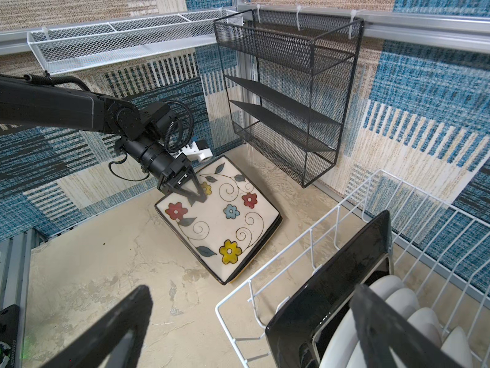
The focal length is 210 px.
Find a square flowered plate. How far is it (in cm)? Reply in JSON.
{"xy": [225, 228], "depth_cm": 49.6}
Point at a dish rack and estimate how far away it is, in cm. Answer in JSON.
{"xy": [473, 263], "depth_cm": 40.5}
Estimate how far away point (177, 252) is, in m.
0.502
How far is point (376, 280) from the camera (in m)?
0.248
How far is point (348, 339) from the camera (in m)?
0.213
